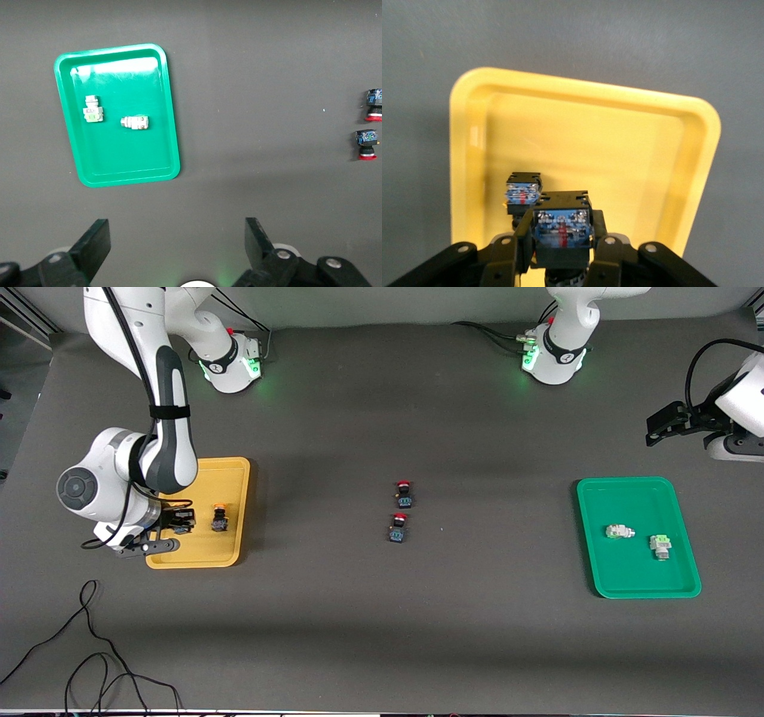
### Find the distance between the surface at (697, 79) and the camera. Use inches. Round it.
Roughly 10 in.

### distance camera the tray at (621, 150)
Use inches. Round it.
Roughly 10 in.

### Please report the distance between the lens and the surface at (519, 50). Use inches. Round it.
Roughly 9 in.

### Can you tell how far the surface at (736, 94) is from the camera in inches? Round it.
Roughly 10 in.

### Report the depth value at the surface at (447, 55). Use inches. Round it.
Roughly 9 in.

### Can you tell how far the surface at (393, 164) is from the camera in inches? Round it.
Roughly 10 in.

